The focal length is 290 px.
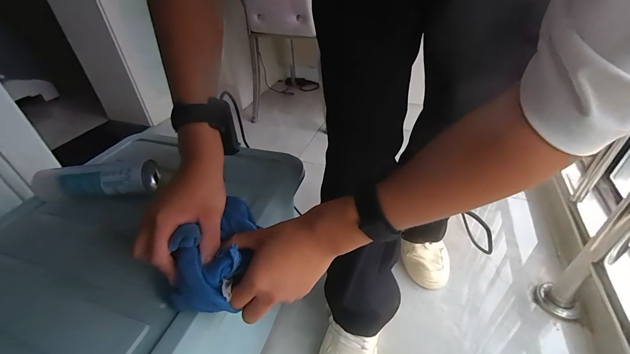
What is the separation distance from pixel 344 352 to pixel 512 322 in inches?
19.79

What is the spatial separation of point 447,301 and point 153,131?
4.412 feet

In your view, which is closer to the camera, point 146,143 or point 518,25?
point 518,25

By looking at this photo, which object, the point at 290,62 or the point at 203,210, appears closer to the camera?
the point at 203,210

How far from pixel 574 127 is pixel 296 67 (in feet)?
5.02

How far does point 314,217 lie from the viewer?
28.5 cm

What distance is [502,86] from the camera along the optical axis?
0.40 meters

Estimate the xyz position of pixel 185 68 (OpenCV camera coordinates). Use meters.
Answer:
(-0.142, -0.119, 0.319)

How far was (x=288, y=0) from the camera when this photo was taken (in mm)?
971

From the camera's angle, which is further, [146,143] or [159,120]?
[159,120]

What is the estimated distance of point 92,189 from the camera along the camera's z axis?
441 mm

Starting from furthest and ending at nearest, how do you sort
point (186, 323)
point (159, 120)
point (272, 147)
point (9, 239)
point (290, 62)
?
point (290, 62)
point (159, 120)
point (272, 147)
point (9, 239)
point (186, 323)

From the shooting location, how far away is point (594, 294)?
1.836ft

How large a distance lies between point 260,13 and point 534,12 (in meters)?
0.88

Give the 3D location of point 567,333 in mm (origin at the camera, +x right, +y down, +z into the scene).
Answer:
(538, 333, 621)

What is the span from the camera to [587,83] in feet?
0.52

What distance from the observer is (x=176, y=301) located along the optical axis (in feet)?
1.00

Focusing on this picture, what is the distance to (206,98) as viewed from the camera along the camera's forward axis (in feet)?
1.08

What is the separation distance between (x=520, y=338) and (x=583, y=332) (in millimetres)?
147

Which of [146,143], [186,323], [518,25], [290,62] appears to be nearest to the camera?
[186,323]

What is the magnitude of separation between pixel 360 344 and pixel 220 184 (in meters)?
0.39

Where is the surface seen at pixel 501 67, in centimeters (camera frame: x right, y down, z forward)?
(25.2, -14.8, 39.3)

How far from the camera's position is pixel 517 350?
0.70 meters
